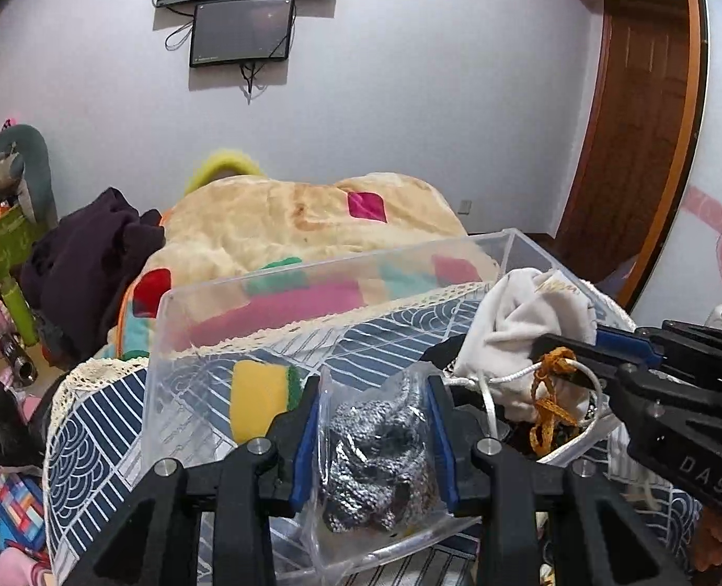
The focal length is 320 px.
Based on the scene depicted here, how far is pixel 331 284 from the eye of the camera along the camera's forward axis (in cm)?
20.9

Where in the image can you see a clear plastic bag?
(377, 490)

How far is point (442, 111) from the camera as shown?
1.390 metres

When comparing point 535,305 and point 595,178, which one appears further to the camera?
point 595,178

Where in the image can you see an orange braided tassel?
(550, 401)

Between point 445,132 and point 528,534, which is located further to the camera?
point 445,132

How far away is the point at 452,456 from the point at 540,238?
2.488 metres

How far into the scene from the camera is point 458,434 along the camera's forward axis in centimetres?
8.0

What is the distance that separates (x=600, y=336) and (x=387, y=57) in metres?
1.501

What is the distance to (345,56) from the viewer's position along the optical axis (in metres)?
1.114

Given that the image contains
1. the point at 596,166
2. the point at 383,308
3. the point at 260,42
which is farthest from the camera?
the point at 596,166

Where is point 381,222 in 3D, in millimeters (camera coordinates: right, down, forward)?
(41, -145, 653)

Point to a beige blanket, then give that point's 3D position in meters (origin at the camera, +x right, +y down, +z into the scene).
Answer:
(314,219), at (-0.090, -0.145, 0.614)

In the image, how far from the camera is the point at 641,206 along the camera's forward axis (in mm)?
1309

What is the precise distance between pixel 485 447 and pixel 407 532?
0.137 ft

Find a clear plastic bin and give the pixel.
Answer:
(325,276)

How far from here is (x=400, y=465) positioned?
3.69 inches

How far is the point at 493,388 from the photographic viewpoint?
0.125 m

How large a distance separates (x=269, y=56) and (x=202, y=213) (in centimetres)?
84.9

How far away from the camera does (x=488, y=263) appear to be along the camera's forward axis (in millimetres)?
246

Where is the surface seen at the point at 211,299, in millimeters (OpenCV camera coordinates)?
(-90, 3, 180)

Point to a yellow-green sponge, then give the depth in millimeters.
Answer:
(260, 396), 122 millimeters
